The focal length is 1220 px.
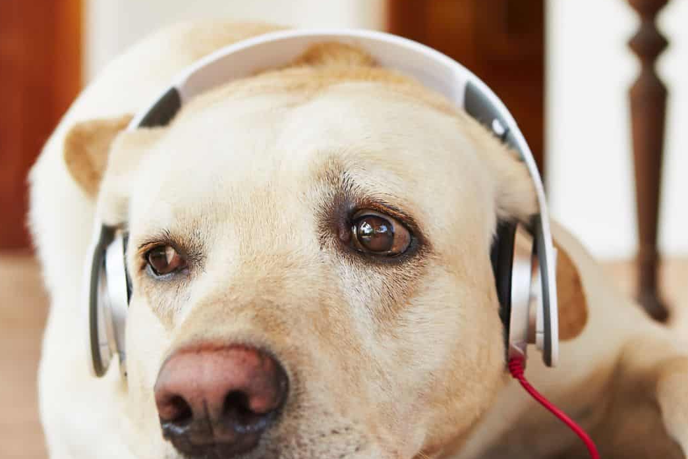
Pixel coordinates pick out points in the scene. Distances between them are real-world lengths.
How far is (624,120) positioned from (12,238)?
4.58 m

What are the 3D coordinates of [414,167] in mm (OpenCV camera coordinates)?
(80, -71, 1392)

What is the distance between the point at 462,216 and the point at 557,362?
0.27 metres

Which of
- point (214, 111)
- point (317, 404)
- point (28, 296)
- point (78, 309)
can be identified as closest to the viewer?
point (317, 404)

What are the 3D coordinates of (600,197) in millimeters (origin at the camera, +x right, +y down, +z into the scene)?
(1128, -140, 5323)

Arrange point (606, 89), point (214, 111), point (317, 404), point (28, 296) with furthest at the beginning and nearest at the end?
point (28, 296) → point (606, 89) → point (214, 111) → point (317, 404)

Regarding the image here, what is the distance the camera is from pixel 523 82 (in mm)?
7522

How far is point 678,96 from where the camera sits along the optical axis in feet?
15.8

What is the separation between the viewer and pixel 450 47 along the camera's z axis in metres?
7.37

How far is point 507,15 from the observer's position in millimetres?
7459

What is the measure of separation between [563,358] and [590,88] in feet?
12.8

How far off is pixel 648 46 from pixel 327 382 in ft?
6.86

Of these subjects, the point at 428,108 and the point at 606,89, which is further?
the point at 606,89

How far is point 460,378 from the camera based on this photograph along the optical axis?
138 cm

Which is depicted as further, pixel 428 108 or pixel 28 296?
pixel 28 296

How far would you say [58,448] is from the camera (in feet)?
5.96

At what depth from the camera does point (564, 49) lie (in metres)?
5.64

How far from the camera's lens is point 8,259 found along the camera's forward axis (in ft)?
26.1

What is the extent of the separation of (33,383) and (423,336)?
3122 millimetres

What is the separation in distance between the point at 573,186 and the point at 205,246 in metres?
4.35

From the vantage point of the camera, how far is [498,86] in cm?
740

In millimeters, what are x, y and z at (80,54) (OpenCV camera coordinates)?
(-1733, -1147, 8192)

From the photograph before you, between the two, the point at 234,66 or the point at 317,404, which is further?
the point at 234,66
